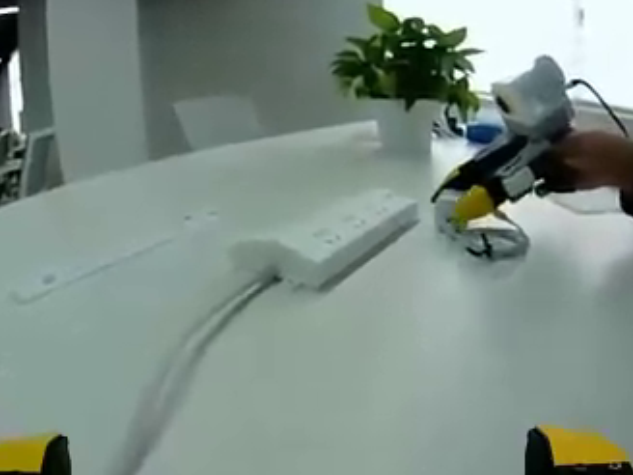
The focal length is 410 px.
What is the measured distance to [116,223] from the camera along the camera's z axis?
486 millimetres

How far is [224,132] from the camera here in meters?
1.48

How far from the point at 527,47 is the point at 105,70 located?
9.345 feet

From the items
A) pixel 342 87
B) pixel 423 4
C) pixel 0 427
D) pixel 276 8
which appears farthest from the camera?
pixel 276 8

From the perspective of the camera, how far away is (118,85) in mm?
2709

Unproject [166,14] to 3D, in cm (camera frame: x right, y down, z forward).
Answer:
(-117.9, -182.7, 279.8)

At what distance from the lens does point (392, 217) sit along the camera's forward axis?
39.5 centimetres

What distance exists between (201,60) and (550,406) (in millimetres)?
3147

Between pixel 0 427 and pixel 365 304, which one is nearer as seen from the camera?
pixel 0 427

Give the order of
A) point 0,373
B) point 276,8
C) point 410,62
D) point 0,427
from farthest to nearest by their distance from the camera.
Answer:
point 276,8 > point 410,62 > point 0,373 > point 0,427

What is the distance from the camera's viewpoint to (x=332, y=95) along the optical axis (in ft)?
8.01

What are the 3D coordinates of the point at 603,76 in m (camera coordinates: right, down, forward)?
(1.573, -0.876, 1.685)

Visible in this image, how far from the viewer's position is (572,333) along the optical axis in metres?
0.23

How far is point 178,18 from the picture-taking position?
2.76 metres

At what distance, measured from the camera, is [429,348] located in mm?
229

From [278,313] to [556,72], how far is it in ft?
1.20

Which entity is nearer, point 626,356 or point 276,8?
point 626,356

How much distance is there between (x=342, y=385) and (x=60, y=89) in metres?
2.97

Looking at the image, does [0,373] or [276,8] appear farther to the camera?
[276,8]

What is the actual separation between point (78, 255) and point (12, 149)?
2616 millimetres

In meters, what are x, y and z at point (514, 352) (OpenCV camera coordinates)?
(0.120, 0.067, 0.217)

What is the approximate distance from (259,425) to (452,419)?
92mm

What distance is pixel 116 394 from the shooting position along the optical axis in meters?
0.19
